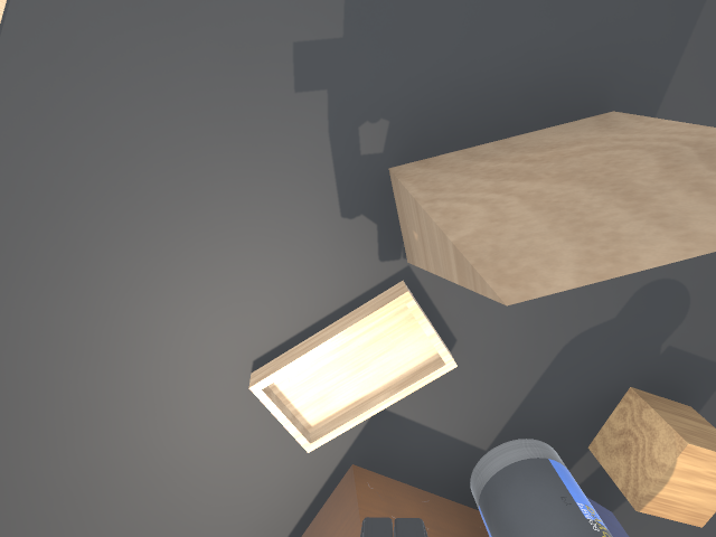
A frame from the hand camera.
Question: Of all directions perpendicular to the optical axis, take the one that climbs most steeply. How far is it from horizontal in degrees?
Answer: 24 deg

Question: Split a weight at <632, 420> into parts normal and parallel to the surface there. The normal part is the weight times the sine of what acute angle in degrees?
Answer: 0 deg

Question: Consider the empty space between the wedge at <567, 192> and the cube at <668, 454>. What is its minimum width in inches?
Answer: 4 inches

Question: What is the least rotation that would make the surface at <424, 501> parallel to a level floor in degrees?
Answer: 90 deg

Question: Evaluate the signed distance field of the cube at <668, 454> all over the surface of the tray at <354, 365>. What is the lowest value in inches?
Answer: 4 inches

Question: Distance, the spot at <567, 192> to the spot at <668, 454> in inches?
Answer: 7 inches

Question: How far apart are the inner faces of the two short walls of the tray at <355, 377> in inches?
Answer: 3 inches

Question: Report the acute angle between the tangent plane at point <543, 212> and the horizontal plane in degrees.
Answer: 90 deg

